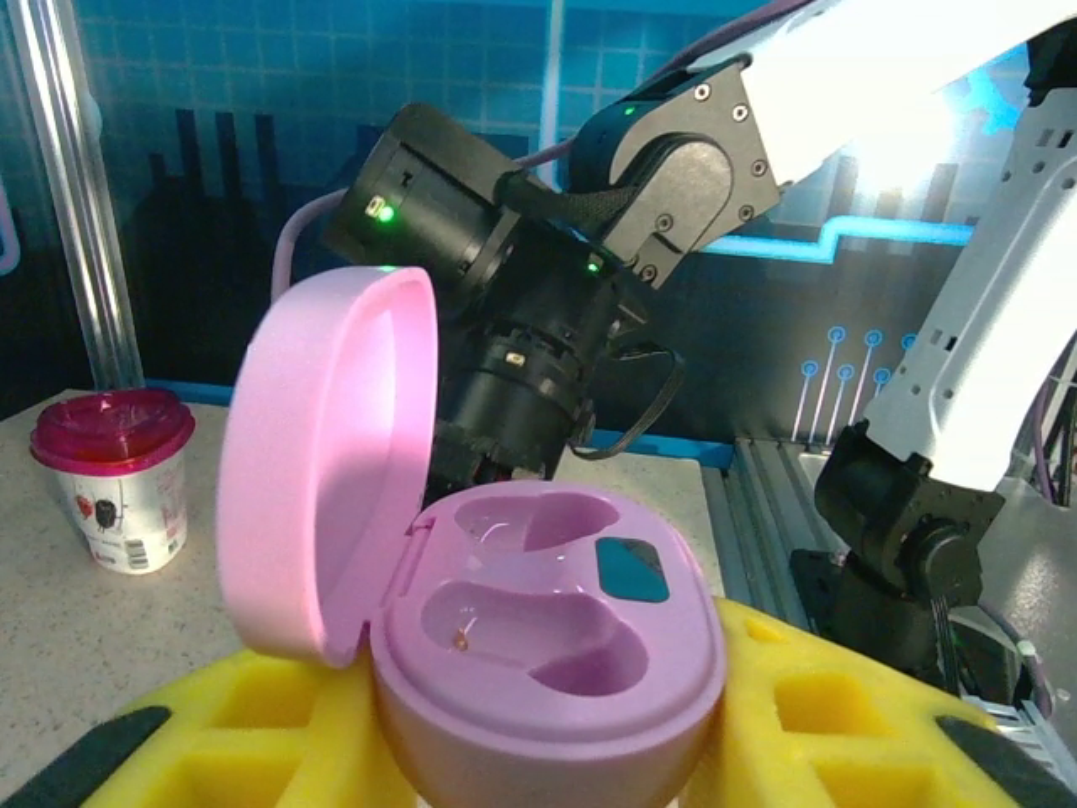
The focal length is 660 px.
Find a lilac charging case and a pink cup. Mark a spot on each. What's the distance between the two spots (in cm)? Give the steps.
Lilac charging case: pixel (535, 618), depth ≈ 7.4 cm
Pink cup: pixel (110, 445), depth ≈ 41.3 cm
Gap in the image plane ≈ 27.2 cm
Depth gap = 41.3 - 7.4 = 33.9 cm
Straight-line distance = √(gap in the image plane² + depth gap²) = √(27.2² + 33.9²) = 43.5 cm
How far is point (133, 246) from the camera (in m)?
0.731
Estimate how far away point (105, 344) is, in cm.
75.1
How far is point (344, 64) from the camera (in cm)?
62.8
